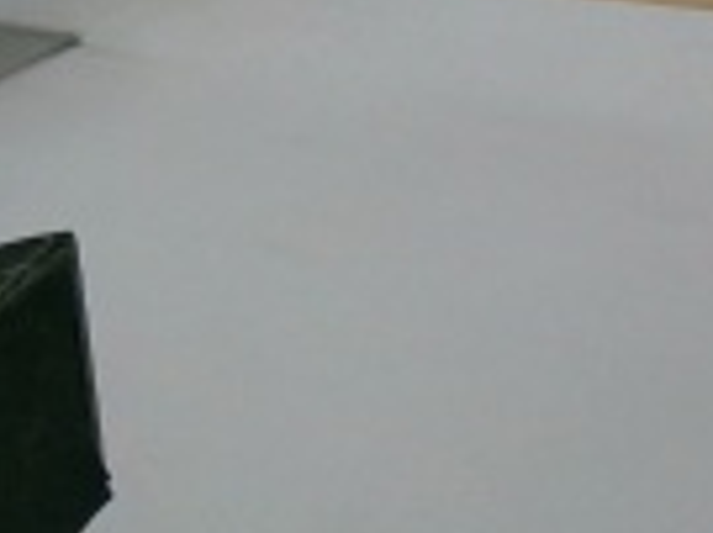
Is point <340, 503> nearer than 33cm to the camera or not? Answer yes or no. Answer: Yes.
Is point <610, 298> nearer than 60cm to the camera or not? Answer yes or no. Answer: Yes.
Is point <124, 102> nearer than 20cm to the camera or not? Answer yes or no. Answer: No.
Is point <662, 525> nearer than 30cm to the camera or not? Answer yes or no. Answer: Yes.
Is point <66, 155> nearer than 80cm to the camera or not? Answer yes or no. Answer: Yes.
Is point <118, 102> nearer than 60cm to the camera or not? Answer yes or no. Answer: Yes.
